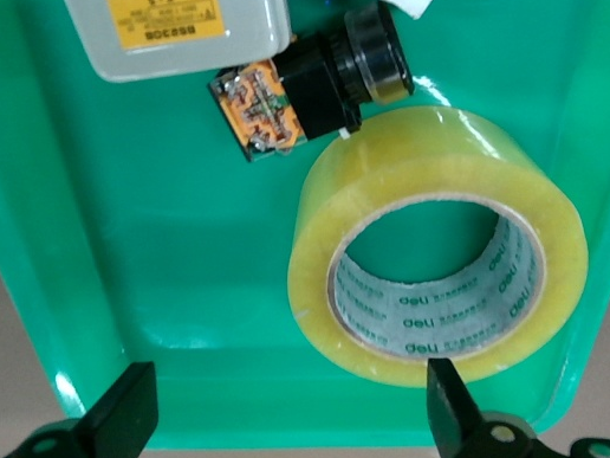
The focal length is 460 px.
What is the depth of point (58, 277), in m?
0.207
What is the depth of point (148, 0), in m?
0.123
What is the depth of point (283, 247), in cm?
22.1
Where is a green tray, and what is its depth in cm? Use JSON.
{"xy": [121, 220], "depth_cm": 21.4}
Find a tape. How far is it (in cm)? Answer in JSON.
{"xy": [486, 315], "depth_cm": 19.7}
